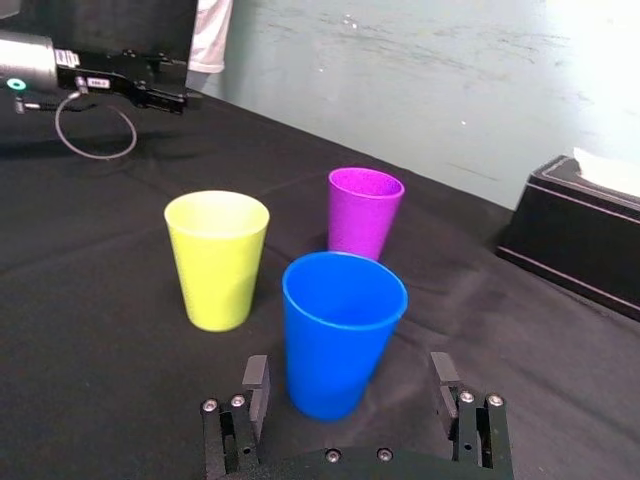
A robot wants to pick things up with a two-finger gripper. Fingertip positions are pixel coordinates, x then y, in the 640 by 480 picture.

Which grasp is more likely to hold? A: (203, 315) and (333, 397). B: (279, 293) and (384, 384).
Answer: B

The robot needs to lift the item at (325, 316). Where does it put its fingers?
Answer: [[260, 312], [414, 345]]

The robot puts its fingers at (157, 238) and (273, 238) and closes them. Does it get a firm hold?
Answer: Yes

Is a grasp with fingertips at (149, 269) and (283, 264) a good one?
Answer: Yes

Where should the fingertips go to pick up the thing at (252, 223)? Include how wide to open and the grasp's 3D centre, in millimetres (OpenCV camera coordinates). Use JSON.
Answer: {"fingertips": [[150, 251], [281, 251]], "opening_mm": 85, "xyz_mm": [-70, 3, 263]}

